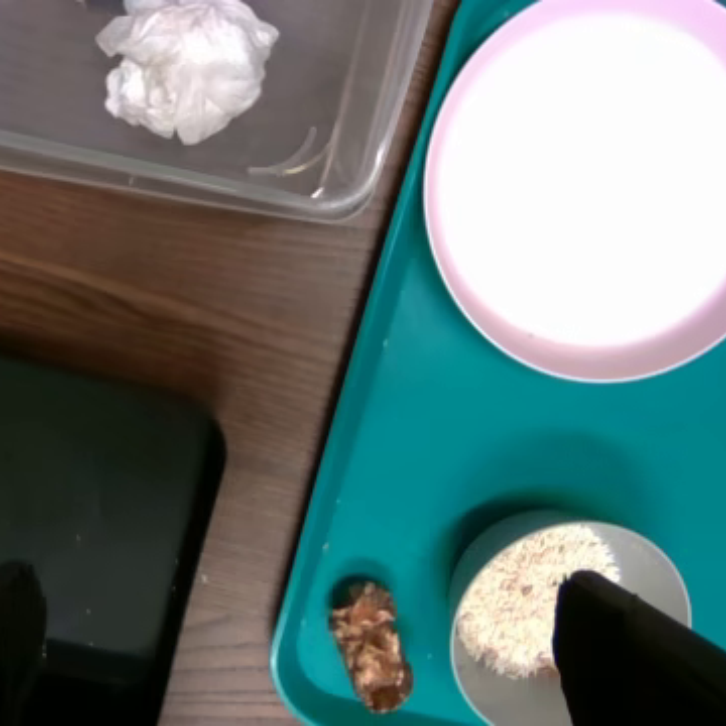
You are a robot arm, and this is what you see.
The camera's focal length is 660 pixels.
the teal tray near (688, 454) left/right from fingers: Right 21 cm
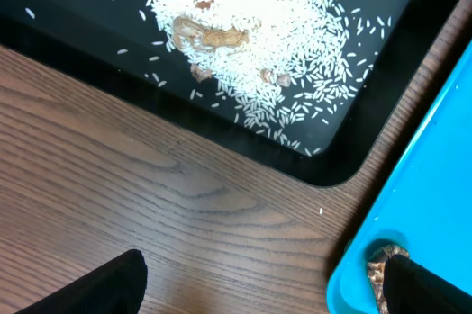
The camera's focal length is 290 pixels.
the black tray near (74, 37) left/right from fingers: Left 12 cm
